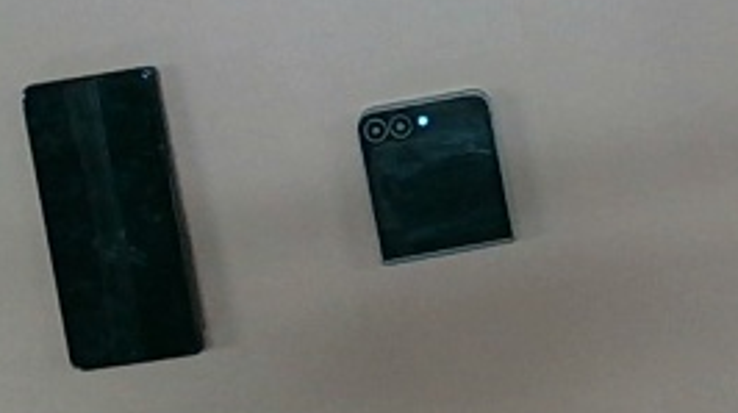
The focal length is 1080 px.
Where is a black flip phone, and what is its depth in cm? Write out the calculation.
Pixel: (98, 128)
Edges: (88, 77), (140, 361)
Size in pixels = √((140 - 88)² + (361 - 77)²) = 289 px
True size ≈ 15.6 cm
Distance from the camera = focal length × true size / size in pixels = 1080 × 15.6 / 289 = 58.3 cm
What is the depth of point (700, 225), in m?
0.59
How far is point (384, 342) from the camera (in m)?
0.59
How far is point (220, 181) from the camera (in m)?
0.58
